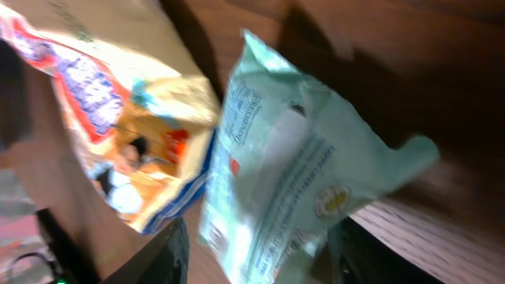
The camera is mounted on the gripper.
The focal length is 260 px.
Give the vertical distance between the gripper's pointing direction and the mint-green crinkled plastic packet in the hand-mounted camera view. Answer in mm. A rough figure will do. Just the number. Use signs: + is down. -30
Give the vertical distance between the gripper's pointing direction and the snack bag near (139,106) in the hand-mounted camera view. Answer in mm. A rough figure will do. Just the number. Use signs: + is down. -32
How far does the hand need to go straight ahead to be even with the snack bag near (139,106) in mm? A rough figure will do. Just the number. 56
Tell me if the mint-green crinkled plastic packet is further right than the fingers. Yes.
Lateral offset, tool tip to the snack bag near (139,106) in mm? A rough figure will do. Just the number. Count right as positive. -58
